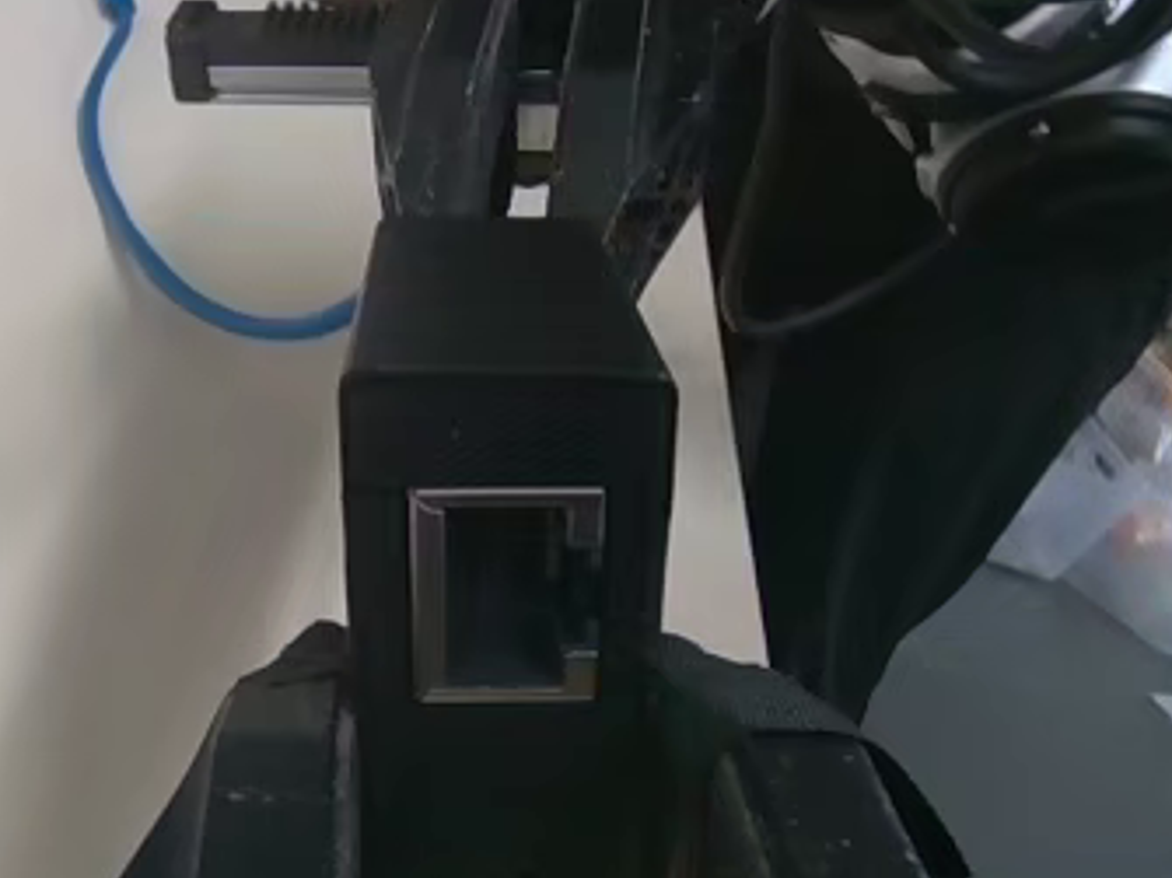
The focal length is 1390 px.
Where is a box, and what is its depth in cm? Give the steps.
Position in the image: (516, 596)
Opposite edges: (355, 669), (648, 669)
Size in the image = 648 - 355 = 293 px
Real size: about 1.8 cm
Depth = focal length * real size / size in the image = 1390 * 1.8 / 293 = 8.5 cm
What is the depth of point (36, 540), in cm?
23.9
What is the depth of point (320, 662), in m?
0.094
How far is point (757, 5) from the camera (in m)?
0.191
